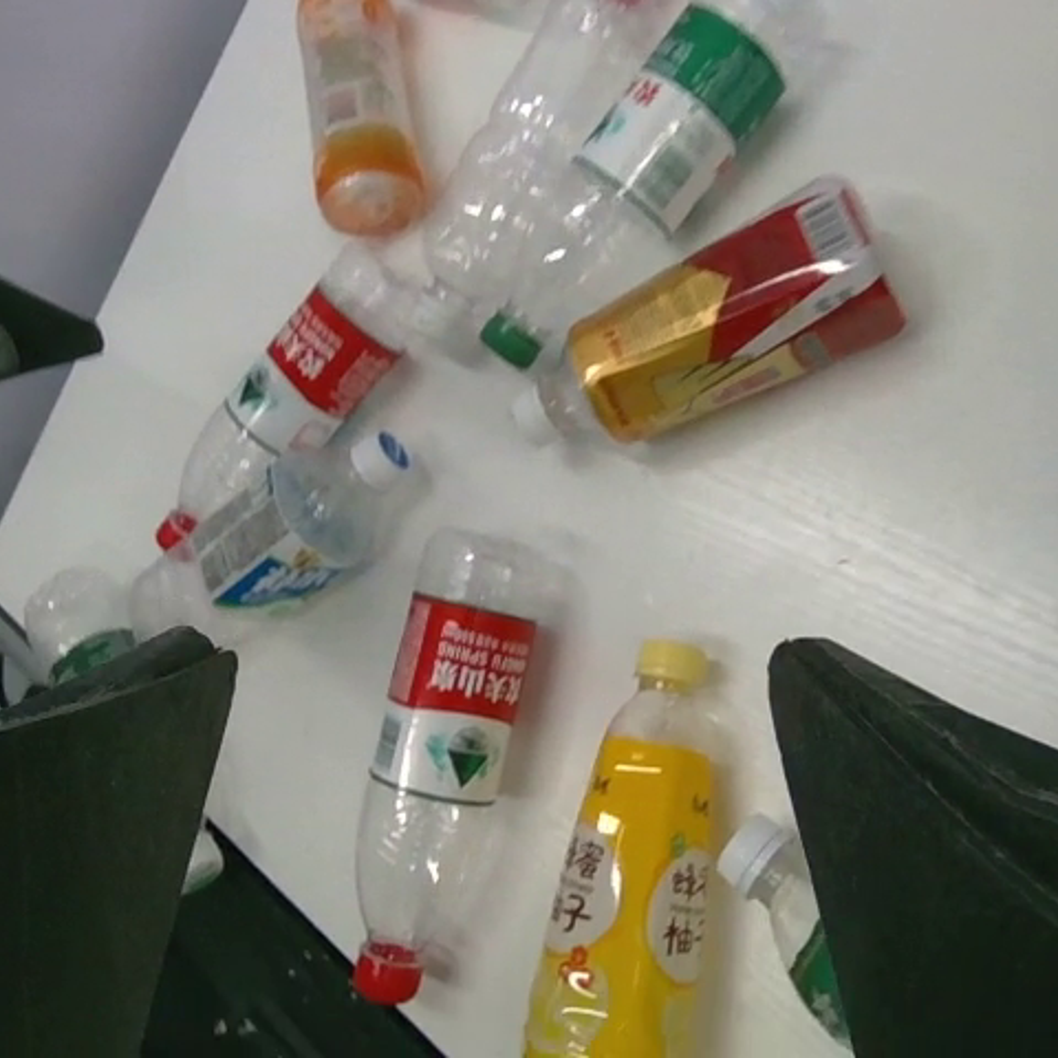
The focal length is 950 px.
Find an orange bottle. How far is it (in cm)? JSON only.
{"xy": [366, 170], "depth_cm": 55.1}
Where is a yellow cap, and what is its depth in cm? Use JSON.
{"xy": [673, 660], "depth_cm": 41.8}
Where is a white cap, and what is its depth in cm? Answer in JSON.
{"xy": [757, 843], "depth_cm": 37.1}
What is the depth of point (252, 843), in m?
0.562
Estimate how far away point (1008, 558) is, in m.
0.387
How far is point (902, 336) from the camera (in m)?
0.427
